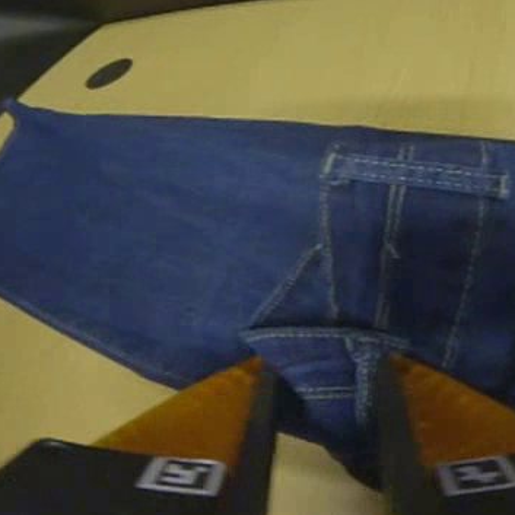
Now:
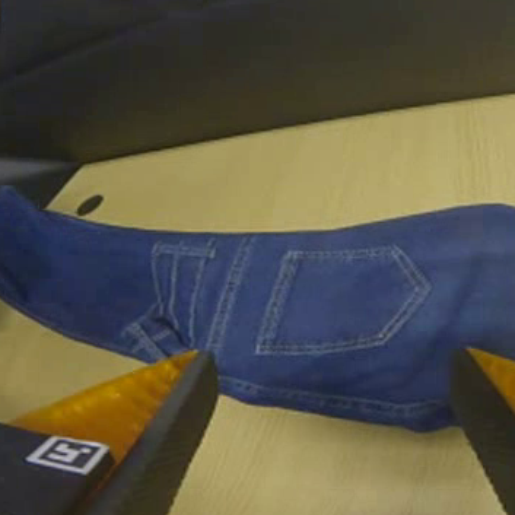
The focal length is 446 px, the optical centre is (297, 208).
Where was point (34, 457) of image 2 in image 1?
on the gripper
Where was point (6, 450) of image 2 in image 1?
on the gripper
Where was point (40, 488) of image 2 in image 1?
on the gripper
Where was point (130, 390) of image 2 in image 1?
moved
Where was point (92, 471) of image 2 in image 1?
on the gripper
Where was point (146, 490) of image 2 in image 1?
on the gripper
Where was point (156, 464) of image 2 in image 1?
on the gripper
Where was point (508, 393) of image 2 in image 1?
on the gripper
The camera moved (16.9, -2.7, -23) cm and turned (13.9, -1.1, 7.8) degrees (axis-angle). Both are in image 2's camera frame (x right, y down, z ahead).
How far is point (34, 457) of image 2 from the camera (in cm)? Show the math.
In image 1: it moves with the camera, so can't triangulate
Estimated depth ≈ 6.2 cm
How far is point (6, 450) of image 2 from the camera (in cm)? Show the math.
In image 1: it moves with the camera, so can't triangulate
Estimated depth ≈ 6.2 cm
